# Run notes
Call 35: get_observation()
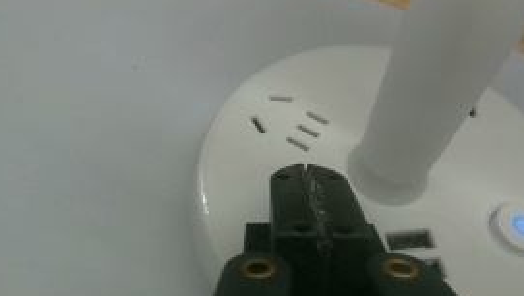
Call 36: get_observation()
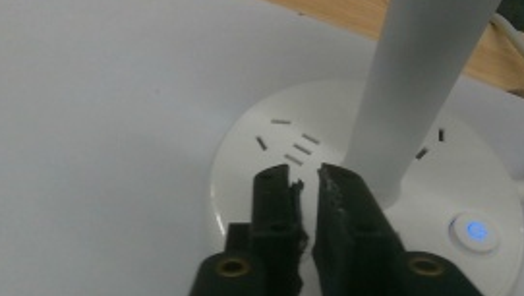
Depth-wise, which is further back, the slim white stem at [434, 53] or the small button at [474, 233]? small button
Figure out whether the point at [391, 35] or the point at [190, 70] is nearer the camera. point at [391, 35]
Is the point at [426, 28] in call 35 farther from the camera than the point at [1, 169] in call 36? nope
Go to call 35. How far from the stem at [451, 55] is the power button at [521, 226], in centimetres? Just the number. 6.5
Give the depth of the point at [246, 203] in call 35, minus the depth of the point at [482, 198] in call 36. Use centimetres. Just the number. -3.3
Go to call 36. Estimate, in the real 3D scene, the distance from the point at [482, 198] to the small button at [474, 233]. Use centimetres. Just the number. 1.8
